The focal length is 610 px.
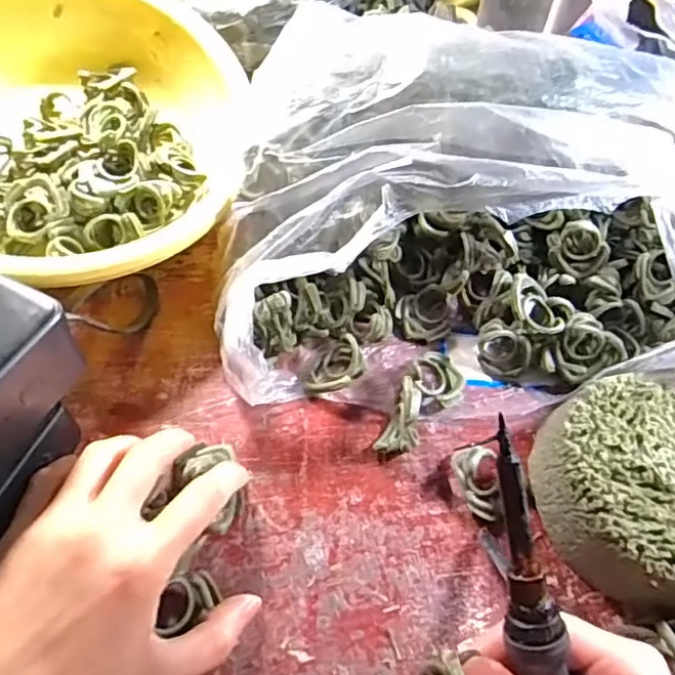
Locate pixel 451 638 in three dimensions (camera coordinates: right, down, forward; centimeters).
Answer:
(5.2, 13.5, 29.4)

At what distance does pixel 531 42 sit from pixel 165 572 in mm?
337

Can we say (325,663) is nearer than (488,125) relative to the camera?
Yes

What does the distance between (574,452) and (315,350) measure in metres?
0.15

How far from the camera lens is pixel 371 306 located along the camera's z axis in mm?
371

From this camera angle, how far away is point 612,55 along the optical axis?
13.95 inches

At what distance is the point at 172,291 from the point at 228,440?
0.11 m

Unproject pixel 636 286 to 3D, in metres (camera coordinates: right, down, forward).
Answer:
(0.187, -0.033, 0.373)

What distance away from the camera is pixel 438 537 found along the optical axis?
0.32 meters

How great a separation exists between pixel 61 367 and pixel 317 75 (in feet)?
0.74

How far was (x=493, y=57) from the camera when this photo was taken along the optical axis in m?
0.33

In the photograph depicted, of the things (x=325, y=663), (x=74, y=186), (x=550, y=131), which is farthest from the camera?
(x=74, y=186)

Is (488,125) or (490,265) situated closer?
(488,125)

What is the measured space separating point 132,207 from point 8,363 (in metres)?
0.16

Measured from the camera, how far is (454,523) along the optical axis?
0.32 meters

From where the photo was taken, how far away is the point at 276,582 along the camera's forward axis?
30.2 centimetres

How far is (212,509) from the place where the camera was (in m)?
0.27

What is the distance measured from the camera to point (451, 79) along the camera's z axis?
0.33 m

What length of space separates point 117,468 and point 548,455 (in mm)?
208

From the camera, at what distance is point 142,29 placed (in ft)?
1.33

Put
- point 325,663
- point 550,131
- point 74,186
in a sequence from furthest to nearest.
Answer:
1. point 74,186
2. point 550,131
3. point 325,663

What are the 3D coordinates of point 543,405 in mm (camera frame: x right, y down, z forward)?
(121, 38, 360)

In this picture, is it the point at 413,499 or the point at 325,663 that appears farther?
the point at 413,499
